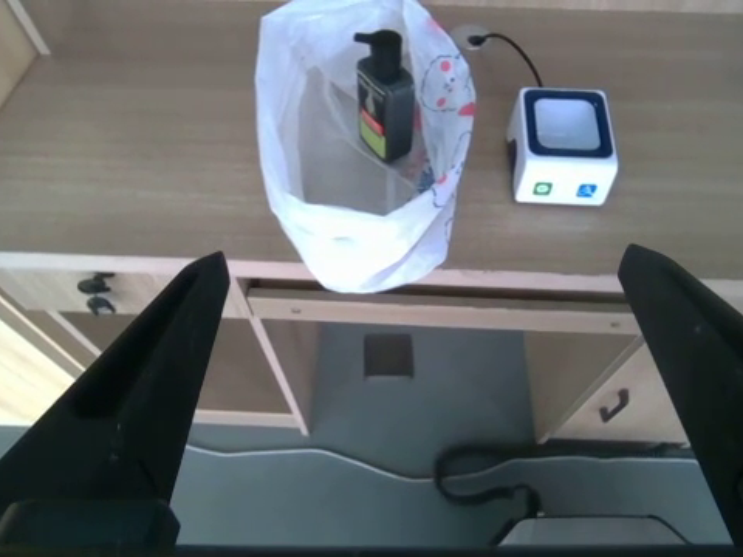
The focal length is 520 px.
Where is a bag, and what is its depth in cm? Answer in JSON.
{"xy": [393, 214], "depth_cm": 41.3}
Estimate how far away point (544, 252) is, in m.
0.517
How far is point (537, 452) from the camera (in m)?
1.121
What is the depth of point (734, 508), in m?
0.091
